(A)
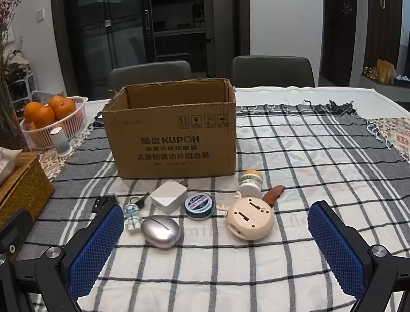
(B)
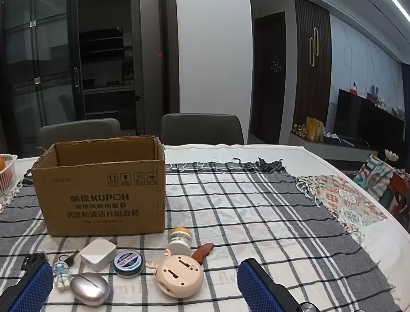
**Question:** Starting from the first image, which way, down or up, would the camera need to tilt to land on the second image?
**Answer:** Up.

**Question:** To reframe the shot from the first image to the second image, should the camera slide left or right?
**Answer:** Right.

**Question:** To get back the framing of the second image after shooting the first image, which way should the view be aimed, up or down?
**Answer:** Up.

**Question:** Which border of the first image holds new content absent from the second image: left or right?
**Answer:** Left.

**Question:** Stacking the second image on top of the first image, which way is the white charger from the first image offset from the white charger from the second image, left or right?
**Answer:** Right.

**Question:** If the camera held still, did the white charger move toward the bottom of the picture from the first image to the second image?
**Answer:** Yes.

